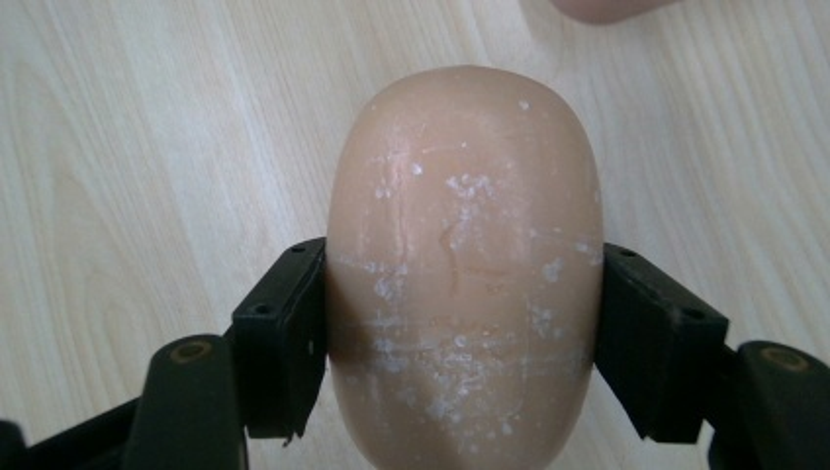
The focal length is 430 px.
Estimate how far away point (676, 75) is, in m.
0.15
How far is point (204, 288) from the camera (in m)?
0.15
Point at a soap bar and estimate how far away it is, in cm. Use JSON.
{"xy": [464, 241], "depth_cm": 7.0}
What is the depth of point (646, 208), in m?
0.15
